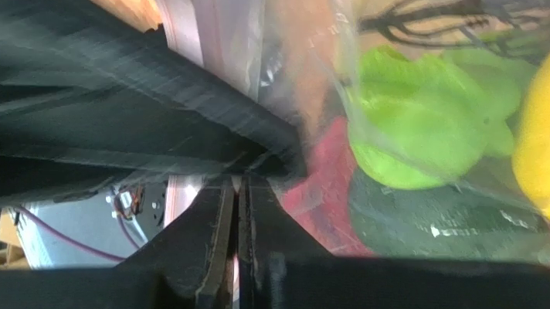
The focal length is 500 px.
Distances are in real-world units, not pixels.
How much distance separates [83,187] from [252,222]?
3.5cm

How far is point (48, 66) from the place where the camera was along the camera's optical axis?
0.080 metres

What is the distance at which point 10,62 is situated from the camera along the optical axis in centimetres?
8.2

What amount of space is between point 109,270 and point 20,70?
0.063 m

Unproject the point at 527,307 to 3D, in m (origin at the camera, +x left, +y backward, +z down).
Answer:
(-0.016, -0.034, 0.010)

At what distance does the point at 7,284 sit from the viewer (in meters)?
0.033

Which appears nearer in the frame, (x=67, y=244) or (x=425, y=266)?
(x=425, y=266)

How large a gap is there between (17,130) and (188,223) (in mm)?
40

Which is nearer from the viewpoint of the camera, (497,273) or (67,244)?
(497,273)

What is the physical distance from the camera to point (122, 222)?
74.4 cm

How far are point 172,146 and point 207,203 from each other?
0.025 meters

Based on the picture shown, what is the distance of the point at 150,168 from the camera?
3.76 inches

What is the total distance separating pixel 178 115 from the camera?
8.3cm

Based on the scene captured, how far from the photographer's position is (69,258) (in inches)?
36.85

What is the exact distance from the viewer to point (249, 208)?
0.358 ft

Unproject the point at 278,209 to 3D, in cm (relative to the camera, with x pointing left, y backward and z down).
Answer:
(-0.1, -11.0, 1.2)

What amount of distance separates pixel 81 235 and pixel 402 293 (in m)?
0.924

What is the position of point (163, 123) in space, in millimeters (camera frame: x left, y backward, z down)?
(20, -86, -5)

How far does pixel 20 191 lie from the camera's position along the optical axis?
100 millimetres

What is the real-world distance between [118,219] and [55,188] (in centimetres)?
68.5
